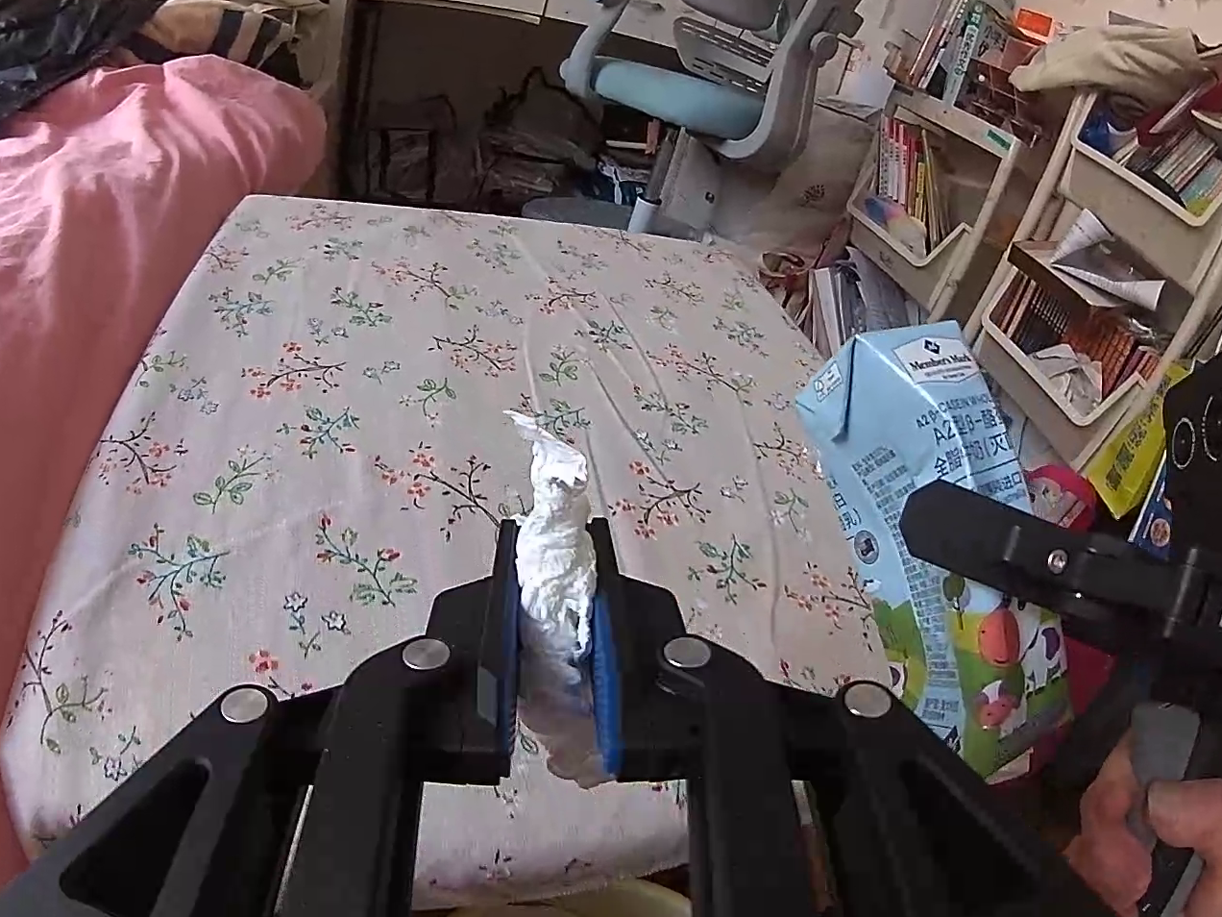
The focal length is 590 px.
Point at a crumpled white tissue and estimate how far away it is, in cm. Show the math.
Pixel: (554, 563)
Edges: (519, 601), (593, 596)
Size in the image = √((593 - 519)² + (601 - 596)²) = 74 px
Physical size ≈ 1.3 cm
Depth = focal length × physical size / size in the image = 590 × 1.3 / 74 = 10.4 cm
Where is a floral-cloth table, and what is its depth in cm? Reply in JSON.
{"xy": [377, 381], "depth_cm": 32.7}
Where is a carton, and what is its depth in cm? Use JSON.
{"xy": [920, 446], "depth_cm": 12.9}
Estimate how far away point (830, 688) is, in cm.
22.2
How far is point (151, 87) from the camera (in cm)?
50.4
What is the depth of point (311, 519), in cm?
24.2
